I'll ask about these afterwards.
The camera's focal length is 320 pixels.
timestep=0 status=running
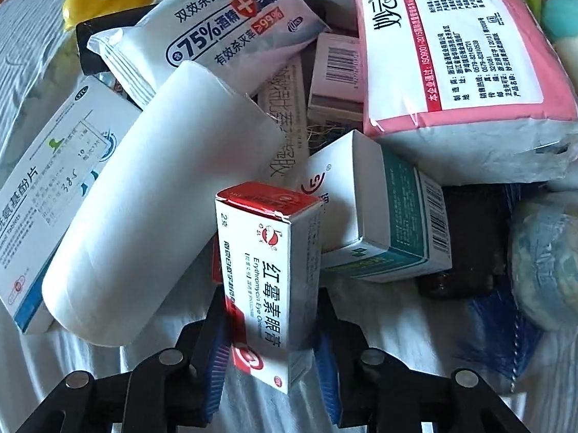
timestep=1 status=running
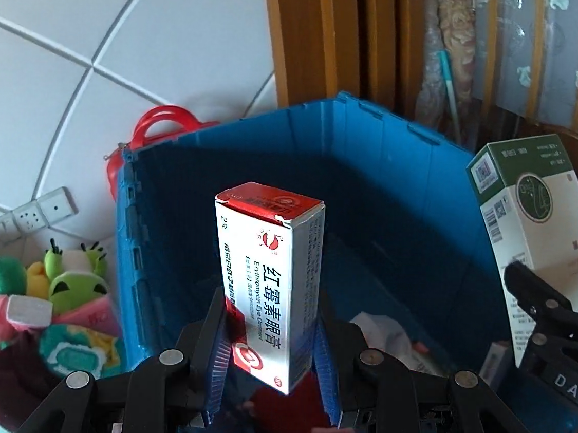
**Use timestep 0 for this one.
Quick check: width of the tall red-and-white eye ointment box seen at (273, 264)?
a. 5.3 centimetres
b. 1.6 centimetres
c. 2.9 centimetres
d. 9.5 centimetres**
c. 2.9 centimetres

